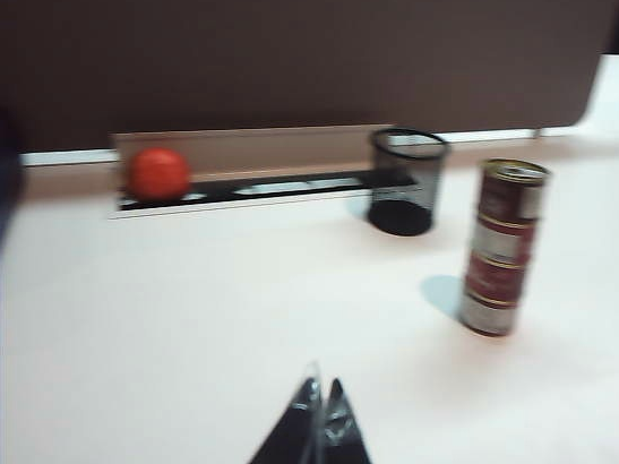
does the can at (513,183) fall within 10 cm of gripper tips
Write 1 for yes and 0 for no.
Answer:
0
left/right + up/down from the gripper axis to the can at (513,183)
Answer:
right: 11.3 cm; down: 10.0 cm
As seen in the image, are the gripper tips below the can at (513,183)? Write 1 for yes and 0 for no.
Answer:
1
